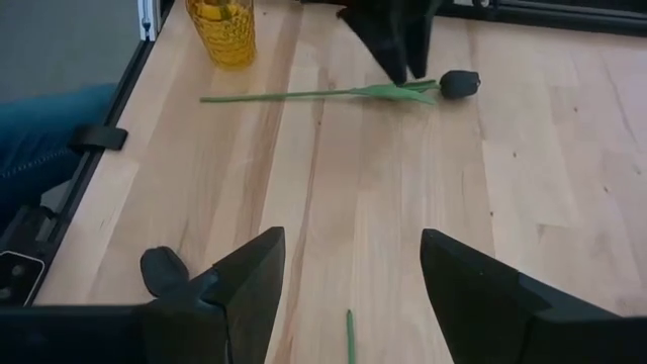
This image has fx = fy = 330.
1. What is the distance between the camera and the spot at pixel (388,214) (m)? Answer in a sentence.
Along the camera's viewing axis, the spot at pixel (388,214) is 0.335 meters out.
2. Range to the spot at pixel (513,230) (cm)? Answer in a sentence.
In this image, the depth of the spot at pixel (513,230) is roughly 33.3 centimeters.
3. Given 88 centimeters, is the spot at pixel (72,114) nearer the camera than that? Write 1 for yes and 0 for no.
1
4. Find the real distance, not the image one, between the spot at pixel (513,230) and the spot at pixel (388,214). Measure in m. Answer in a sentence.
Measured point to point, the spot at pixel (513,230) and the spot at pixel (388,214) are 0.129 meters apart.
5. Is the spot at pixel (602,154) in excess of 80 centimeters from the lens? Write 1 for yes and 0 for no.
0
